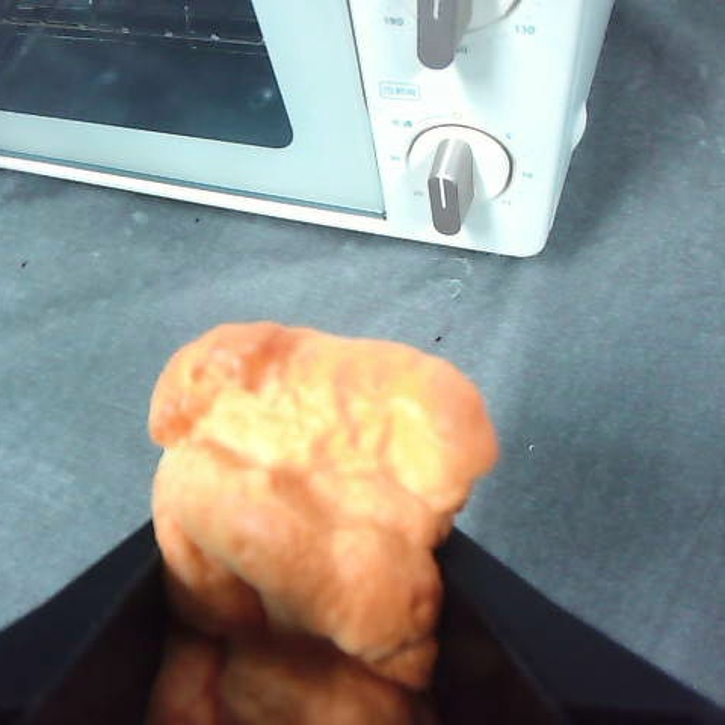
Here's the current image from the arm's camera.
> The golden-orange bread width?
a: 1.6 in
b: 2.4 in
a
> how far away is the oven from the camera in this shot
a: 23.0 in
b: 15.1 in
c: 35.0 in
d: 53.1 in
b
